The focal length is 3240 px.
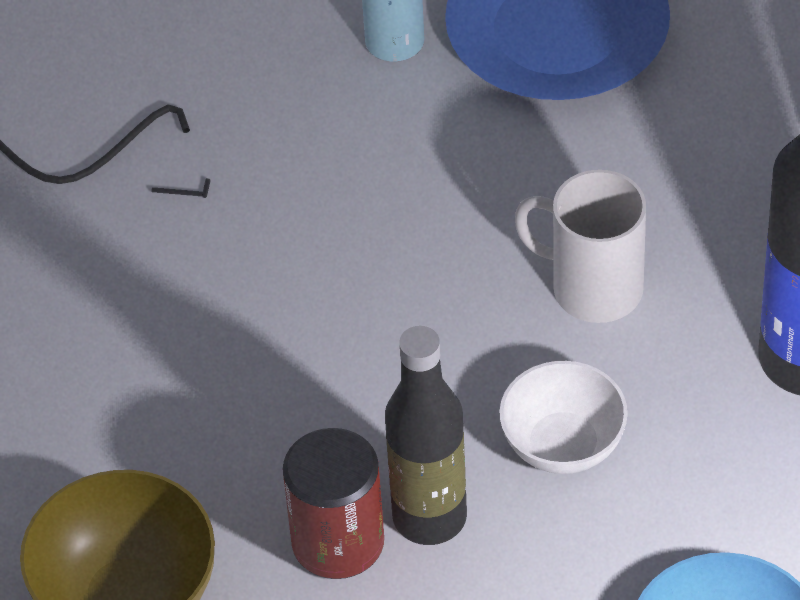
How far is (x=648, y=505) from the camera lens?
8.480 feet

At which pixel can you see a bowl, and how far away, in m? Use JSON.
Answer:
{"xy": [563, 416], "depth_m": 2.635}

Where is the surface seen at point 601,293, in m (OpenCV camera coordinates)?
(0.166, -0.005, 2.665)

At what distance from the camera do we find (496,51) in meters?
2.88

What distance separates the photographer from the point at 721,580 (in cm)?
251.2

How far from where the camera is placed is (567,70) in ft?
9.39

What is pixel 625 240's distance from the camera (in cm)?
261.8

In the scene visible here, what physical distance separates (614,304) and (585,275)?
0.05 meters

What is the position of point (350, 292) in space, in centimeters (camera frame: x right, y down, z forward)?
(-4.2, -0.6, 272.7)

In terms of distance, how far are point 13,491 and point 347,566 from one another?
11.35 inches

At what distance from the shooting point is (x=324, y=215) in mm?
2778

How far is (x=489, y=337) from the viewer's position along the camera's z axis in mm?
2692

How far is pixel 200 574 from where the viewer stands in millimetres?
2530

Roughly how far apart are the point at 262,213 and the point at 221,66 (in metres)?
0.17

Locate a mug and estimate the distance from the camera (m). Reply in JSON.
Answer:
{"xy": [593, 244], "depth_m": 2.614}

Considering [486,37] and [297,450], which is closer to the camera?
[297,450]

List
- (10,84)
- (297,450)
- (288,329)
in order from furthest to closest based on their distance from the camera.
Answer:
1. (10,84)
2. (288,329)
3. (297,450)

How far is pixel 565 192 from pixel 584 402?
0.569ft

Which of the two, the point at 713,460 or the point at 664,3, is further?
the point at 664,3
